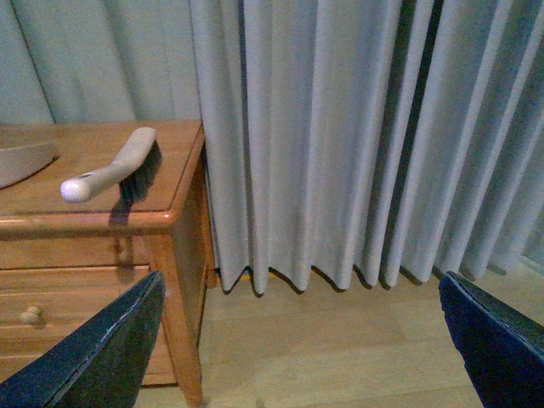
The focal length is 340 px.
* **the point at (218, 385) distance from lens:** 0.746m.
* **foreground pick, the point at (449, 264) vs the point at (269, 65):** The point at (269, 65).
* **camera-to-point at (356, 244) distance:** 0.991m.
